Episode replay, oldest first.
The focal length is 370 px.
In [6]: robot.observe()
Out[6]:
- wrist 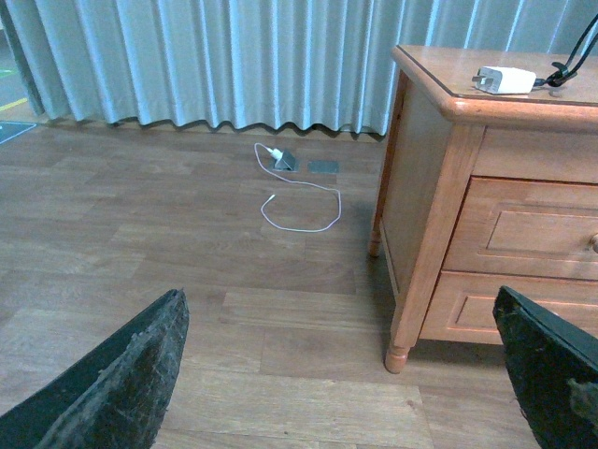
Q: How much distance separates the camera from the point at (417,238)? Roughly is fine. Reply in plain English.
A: It's roughly 21 in from the lens.
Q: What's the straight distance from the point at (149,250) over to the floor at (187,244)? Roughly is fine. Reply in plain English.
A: Somewhere around 4 in.
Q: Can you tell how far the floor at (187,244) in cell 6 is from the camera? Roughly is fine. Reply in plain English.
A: Roughly 40 in from the viewpoint.
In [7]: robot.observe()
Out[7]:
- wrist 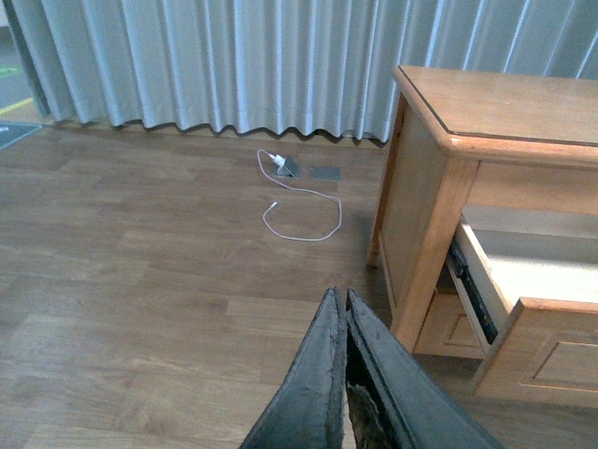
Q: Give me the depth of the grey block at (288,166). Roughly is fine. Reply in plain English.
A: It's 57 in away.
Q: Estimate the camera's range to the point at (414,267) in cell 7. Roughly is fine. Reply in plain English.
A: 21 in, roughly.
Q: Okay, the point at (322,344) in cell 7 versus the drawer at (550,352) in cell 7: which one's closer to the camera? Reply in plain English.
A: I'd say the point at (322,344) in cell 7.
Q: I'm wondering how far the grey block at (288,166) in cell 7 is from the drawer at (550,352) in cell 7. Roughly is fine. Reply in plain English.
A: They're about 47 in apart.
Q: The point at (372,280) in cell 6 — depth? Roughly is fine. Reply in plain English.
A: Roughly 36 in.
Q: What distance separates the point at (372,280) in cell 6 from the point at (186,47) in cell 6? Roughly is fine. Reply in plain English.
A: Close to 50 in.
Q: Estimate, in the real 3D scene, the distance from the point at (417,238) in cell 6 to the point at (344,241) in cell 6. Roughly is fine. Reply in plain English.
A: 20 in or so.
